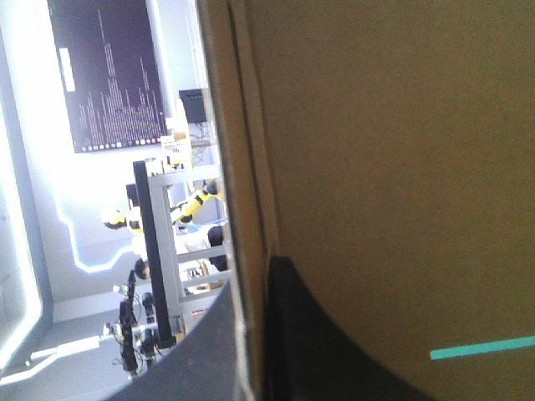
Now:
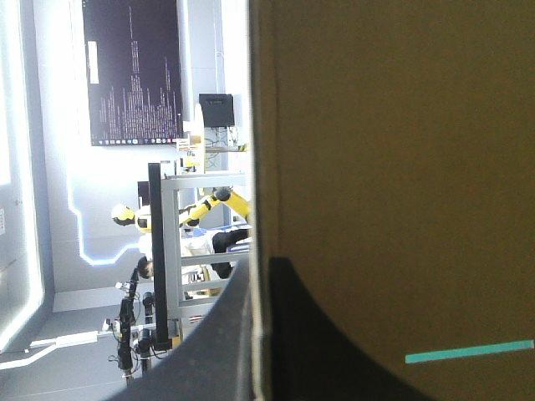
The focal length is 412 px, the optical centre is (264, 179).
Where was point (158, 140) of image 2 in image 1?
[142, 141]
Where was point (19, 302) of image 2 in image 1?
[17, 317]
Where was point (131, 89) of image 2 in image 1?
[109, 93]
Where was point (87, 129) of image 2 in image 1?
[68, 137]
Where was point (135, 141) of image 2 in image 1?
[118, 144]
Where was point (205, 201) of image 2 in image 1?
[196, 196]
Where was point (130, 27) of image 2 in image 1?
[102, 28]
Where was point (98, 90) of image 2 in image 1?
[75, 97]
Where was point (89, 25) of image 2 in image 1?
[58, 32]
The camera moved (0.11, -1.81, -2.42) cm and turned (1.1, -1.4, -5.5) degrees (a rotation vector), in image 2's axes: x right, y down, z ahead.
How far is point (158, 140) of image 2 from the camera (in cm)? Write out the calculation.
In image 1: (142, 141)
Lens distortion: small
Corrected for the turn = (142, 141) rotated by (-1.1, 1.4, 5.5) degrees = (157, 138)
Shift in y = 138 - 140 = -2 px, too small to triangulate
Depth: about 500.2 cm
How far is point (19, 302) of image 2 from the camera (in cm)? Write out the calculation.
In image 1: (17, 317)
Lens distortion: small
Corrected for the turn = (17, 317) rotated by (-1.1, 1.4, 5.5) degrees = (17, 300)
Shift in x = 17 - 19 = -2 px, too small to triangulate
Depth: about 433.6 cm
